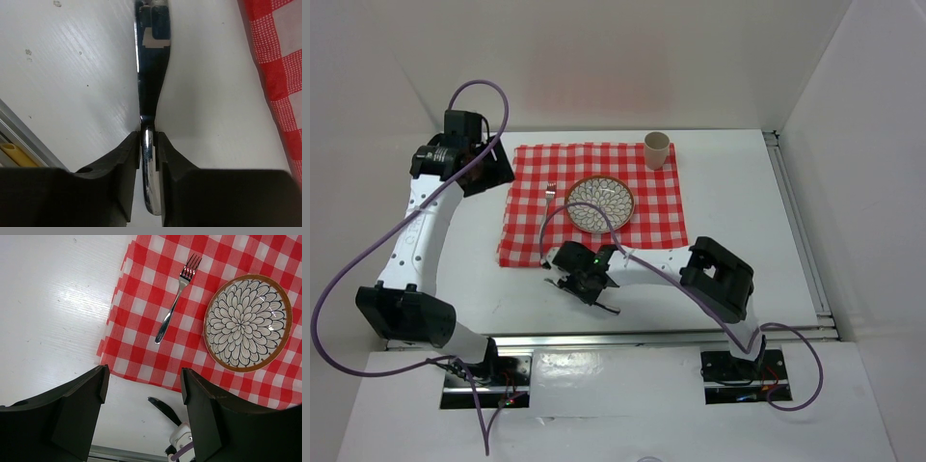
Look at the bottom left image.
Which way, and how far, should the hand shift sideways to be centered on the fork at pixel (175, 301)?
My estimate is 53 mm right.
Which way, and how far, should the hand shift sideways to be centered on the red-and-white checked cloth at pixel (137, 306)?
My estimate is 24 mm left.
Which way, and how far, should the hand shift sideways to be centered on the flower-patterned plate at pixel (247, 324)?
My estimate is 224 mm right.
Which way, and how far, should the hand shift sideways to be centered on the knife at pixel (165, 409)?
My estimate is 39 mm right.
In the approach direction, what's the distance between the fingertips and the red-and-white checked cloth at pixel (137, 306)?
Around 225 mm to go.
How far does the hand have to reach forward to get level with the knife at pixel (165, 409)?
88 mm forward.
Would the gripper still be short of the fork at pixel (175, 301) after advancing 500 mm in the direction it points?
No
